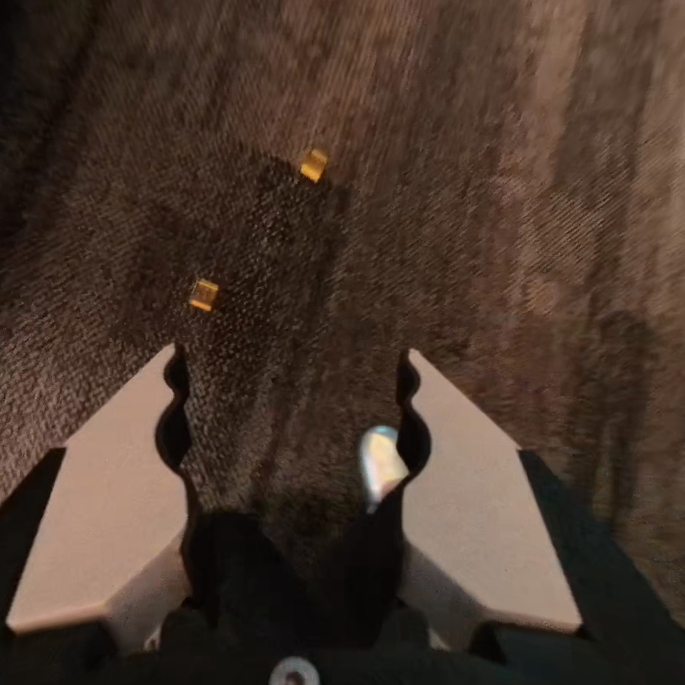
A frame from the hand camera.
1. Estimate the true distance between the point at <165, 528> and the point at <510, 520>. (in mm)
~60 mm
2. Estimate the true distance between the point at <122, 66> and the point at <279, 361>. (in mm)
~376 mm
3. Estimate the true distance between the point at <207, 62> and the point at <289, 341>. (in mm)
~345 mm
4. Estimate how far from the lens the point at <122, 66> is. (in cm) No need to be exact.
~50 cm
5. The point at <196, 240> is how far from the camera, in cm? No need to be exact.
~49 cm
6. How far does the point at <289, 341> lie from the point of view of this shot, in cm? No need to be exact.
~51 cm
